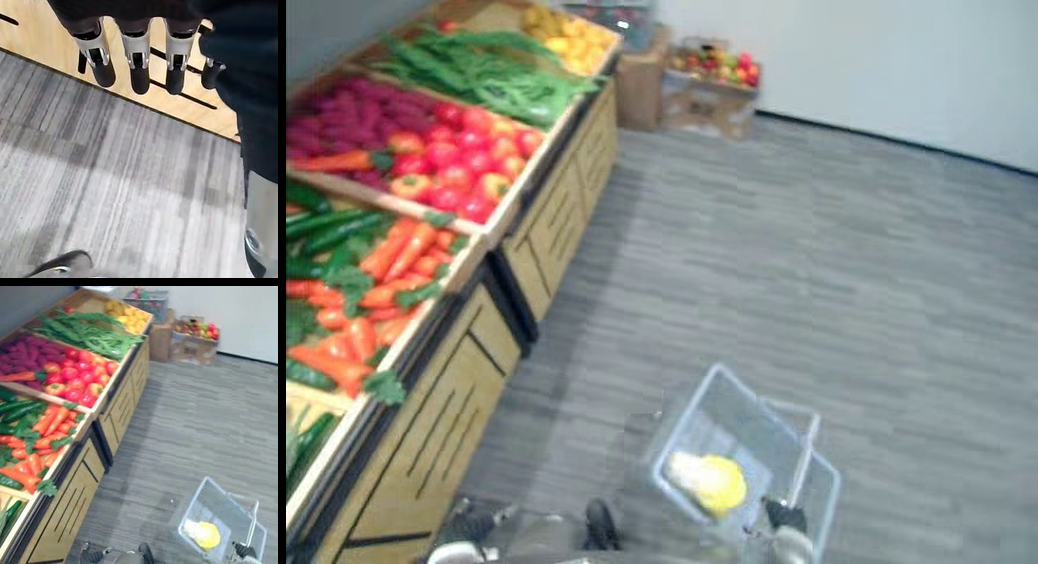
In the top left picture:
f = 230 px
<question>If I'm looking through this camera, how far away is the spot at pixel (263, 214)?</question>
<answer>7.9cm</answer>
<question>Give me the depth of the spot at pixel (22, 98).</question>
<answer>60.1cm</answer>
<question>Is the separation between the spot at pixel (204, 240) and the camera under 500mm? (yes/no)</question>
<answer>no</answer>
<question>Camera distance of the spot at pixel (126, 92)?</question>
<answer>63.7cm</answer>
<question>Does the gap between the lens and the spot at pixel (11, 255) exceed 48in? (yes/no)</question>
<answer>no</answer>
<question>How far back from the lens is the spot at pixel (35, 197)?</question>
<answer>54.4cm</answer>
